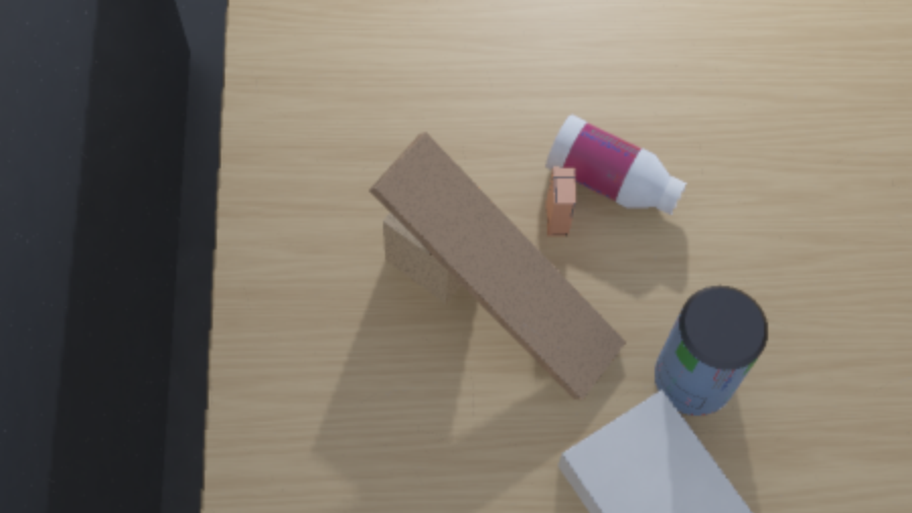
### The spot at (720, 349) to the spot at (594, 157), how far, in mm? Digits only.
222

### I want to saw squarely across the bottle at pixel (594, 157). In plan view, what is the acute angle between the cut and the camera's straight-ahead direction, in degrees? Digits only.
29

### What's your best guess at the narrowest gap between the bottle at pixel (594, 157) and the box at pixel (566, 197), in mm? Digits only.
11

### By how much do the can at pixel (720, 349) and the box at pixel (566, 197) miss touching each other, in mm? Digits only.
126

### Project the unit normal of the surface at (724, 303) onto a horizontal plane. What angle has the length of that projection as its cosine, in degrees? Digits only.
90

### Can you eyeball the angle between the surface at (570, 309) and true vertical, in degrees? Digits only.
60

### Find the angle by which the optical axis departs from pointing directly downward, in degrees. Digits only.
24

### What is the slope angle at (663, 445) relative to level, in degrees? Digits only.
0

